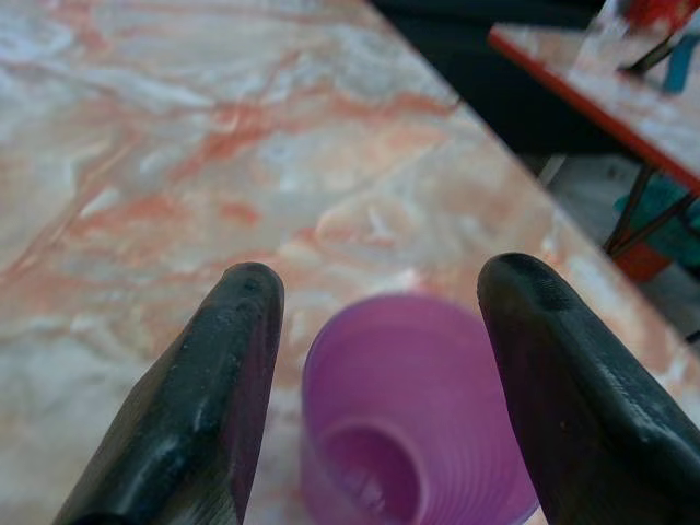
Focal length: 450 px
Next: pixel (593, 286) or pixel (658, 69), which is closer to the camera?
Pixel (593, 286) is closest.

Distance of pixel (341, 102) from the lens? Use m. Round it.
Close to 0.43 metres.

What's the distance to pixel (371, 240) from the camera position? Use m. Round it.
The camera is 0.30 metres from pixel (371, 240).

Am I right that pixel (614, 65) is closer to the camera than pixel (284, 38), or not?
no

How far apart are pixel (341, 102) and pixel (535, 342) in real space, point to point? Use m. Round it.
I'd say 0.39 metres.

